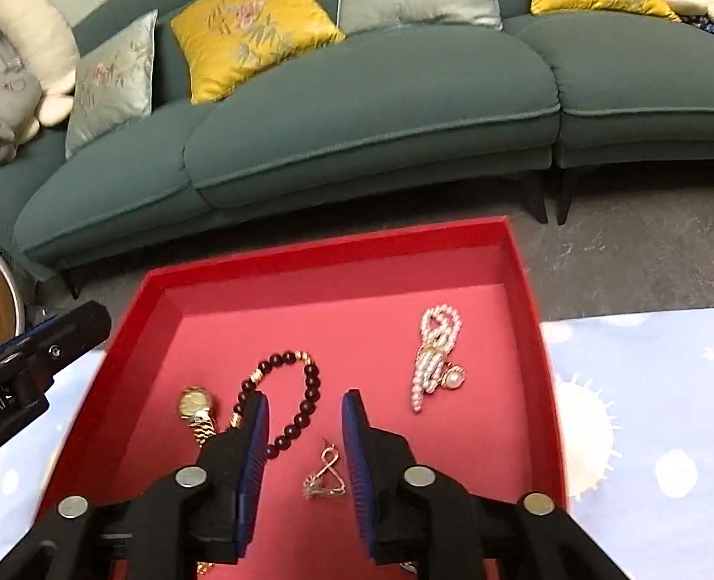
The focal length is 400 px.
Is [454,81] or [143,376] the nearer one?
[143,376]

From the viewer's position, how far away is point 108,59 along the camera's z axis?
901mm

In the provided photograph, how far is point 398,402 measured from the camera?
0.650 ft

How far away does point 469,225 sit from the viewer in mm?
205

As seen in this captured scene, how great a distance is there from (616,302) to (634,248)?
166 millimetres

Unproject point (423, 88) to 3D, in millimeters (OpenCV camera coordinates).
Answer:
(119, -329, 587)

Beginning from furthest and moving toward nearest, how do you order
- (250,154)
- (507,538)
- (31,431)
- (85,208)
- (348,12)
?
(348,12) > (85,208) > (250,154) > (31,431) > (507,538)

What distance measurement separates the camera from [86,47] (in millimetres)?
1073

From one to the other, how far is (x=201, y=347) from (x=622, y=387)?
0.855 feet

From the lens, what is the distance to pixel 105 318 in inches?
5.71

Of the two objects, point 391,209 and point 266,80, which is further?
point 391,209

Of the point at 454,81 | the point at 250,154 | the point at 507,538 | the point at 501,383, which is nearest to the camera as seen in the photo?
the point at 507,538

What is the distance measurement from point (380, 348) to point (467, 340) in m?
0.049

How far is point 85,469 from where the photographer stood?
17.1 cm

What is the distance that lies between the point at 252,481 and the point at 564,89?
70.4 centimetres

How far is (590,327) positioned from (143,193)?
0.811 meters

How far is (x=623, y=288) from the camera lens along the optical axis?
63.9 cm

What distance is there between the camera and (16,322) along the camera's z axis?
0.889m

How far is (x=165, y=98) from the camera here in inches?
39.99

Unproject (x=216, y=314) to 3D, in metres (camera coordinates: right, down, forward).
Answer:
(-0.102, 0.018, 0.276)

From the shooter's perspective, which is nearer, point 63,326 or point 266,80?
point 63,326

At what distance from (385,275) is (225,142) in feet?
1.874

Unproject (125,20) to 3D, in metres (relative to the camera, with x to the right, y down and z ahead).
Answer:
(-0.793, -0.995, 1.004)
